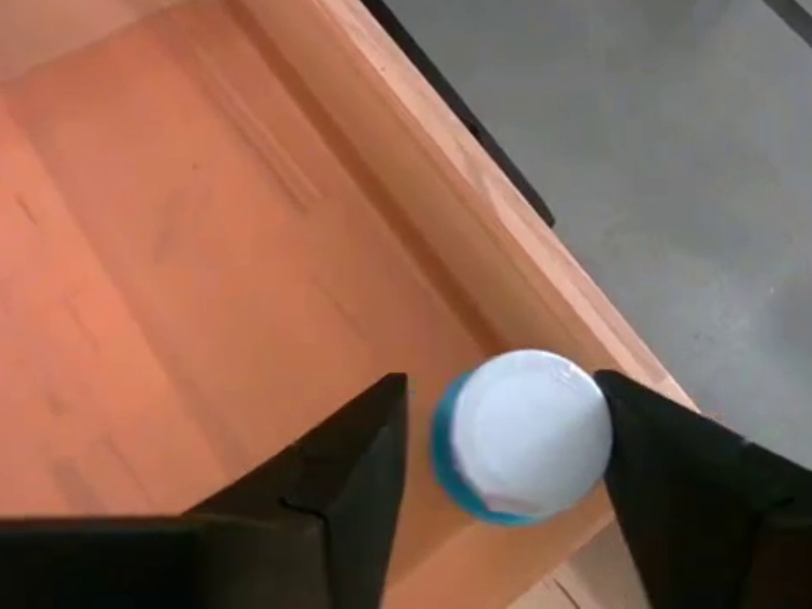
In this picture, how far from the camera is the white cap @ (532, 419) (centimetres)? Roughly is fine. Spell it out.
nine centimetres

